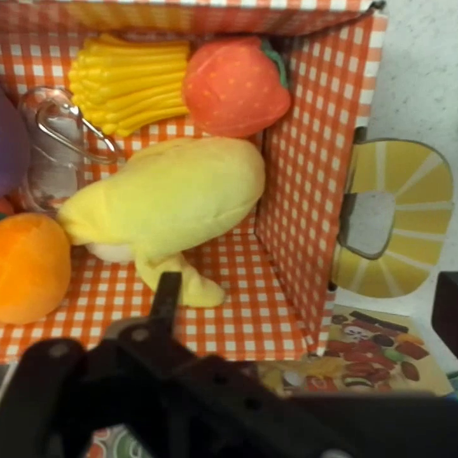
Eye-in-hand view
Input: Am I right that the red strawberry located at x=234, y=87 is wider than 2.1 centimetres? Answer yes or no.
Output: Yes
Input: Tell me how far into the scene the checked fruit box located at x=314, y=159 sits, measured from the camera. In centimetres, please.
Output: Approximately 22.7 centimetres
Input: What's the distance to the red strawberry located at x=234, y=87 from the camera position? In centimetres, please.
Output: Approximately 22.1 centimetres
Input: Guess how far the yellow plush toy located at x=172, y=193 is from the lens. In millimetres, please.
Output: Approximately 242 millimetres
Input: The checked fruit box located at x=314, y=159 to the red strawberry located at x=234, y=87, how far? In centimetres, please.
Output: Approximately 5.2 centimetres
